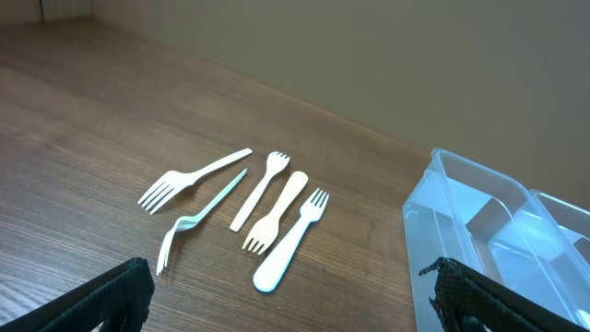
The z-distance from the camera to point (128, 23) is 62.6 cm.
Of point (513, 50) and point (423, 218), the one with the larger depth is point (513, 50).
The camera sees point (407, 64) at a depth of 54.4 cm.
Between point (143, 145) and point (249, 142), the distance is 14.1 cm.
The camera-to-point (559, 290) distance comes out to 29.2 cm.
